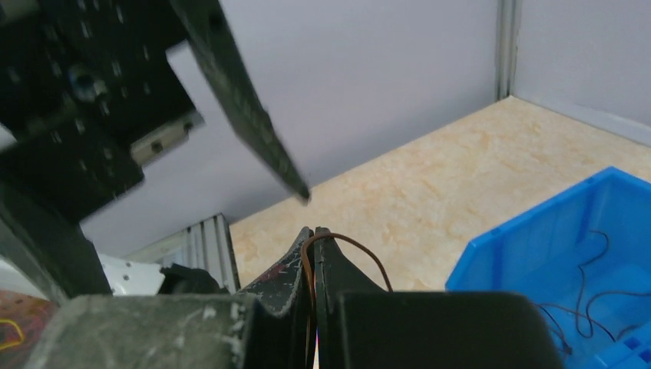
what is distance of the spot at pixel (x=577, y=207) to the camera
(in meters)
0.392 meters.
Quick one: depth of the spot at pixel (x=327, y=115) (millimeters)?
691 millimeters.
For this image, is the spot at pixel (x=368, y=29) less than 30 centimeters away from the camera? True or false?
False.
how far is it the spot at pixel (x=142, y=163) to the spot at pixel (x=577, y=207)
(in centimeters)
45.5 centimeters.
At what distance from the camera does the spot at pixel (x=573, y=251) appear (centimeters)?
43.6 centimeters.
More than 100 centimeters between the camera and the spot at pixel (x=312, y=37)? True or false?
False.
